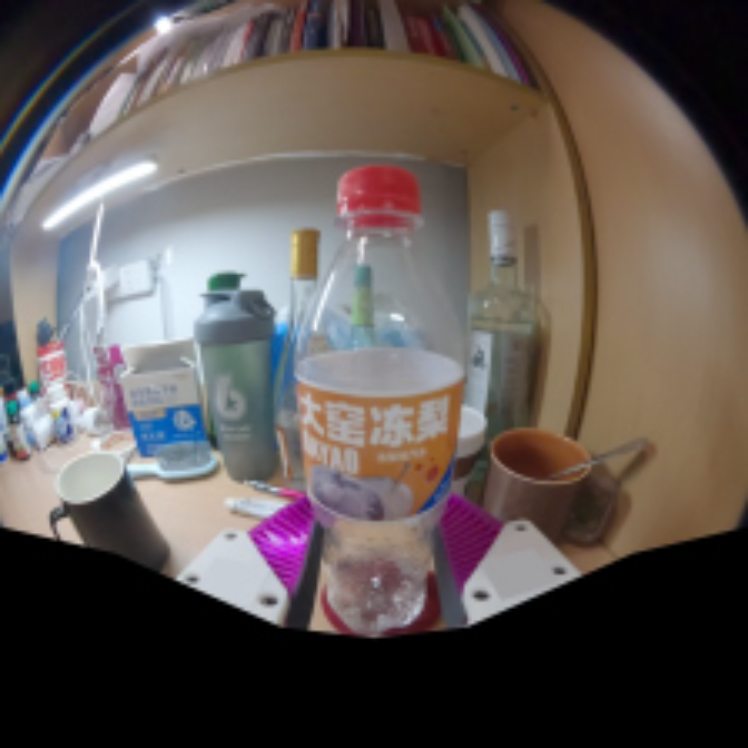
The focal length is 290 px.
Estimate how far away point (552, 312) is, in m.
0.279
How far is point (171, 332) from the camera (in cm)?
53.5
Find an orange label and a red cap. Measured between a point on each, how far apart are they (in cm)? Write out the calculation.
Orange label: at (365, 459), depth ≈ 8.2 cm
Red cap: at (368, 188), depth ≈ 7.7 cm
Offset in the image plane ≈ 8.2 cm
Depth offset = 8.2 - 7.7 = 0.5 cm
Straight-line distance = √(offset in the image plane² + depth offset²) = √(8.2² + 0.5²) = 8.2 cm
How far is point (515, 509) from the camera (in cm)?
20.0
